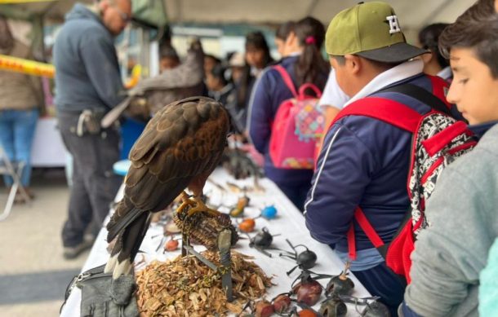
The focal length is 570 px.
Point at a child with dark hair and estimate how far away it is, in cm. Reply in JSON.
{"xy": [280, 92], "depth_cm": 222.5}
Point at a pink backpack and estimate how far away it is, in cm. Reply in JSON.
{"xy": [296, 127], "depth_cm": 207.2}
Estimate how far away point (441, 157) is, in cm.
120.6
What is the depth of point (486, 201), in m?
0.99
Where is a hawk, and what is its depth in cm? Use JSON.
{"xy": [166, 170], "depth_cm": 128.7}
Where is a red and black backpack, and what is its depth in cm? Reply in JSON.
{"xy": [424, 161], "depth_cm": 125.3}
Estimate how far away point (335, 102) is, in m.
1.76
